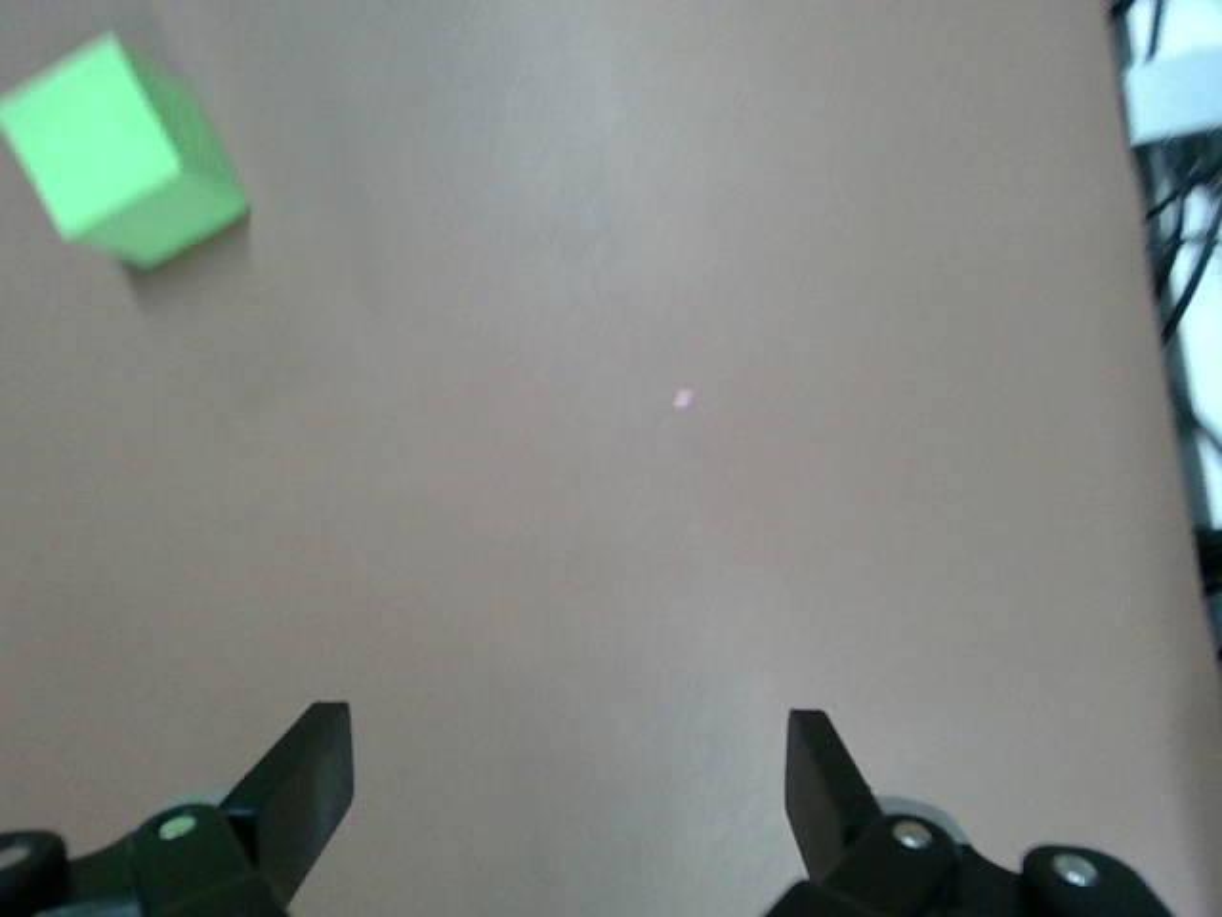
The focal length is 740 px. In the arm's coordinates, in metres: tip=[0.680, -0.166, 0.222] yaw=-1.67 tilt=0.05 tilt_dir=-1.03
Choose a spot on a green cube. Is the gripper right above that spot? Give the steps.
Green cube: at (119, 149)
Spot straight below the gripper: (580, 561)
Offset right in the image ≈ -0.190 m
Offset up in the image ≈ 0.193 m
Image right, in the arm's axes = (cos(yaw), sin(yaw)) = (cos(-1.67), sin(-1.67)) = (-0.099, -0.995)
Image up, in the arm's axes = (-sin(yaw), cos(yaw)) = (0.995, -0.099)
Move = offset right × image right + offset up × image up = -0.190 × (-0.099, -0.995) + 0.193 × (0.995, -0.099) = (0.211, 0.170) m
Target = tip + move = (0.680, -0.166) + (0.211, 0.170) = (0.891, 0.004) m
Length of the move = √(0.211² + 0.170²) = 0.271 m
Lined up (within 0.02 m)? 0.271 ≥ 0.02, so no
